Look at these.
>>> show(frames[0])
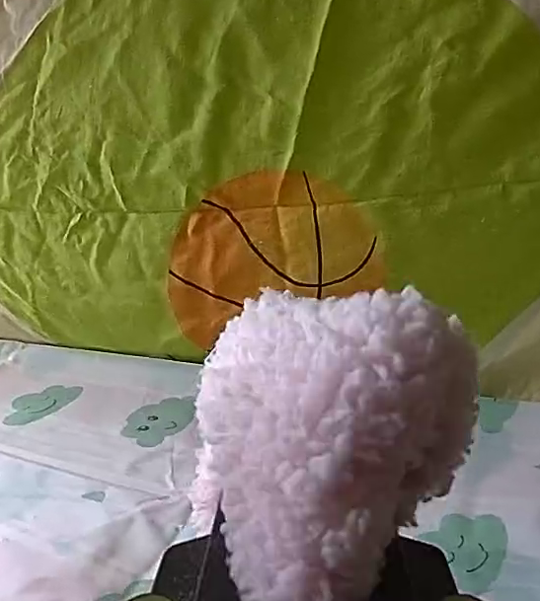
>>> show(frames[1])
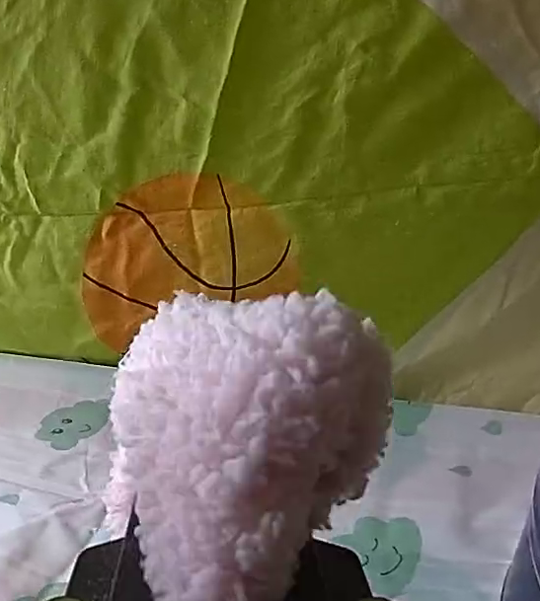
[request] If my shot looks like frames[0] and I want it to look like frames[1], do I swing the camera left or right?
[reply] right
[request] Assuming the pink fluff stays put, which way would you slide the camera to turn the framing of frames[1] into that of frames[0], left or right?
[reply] left
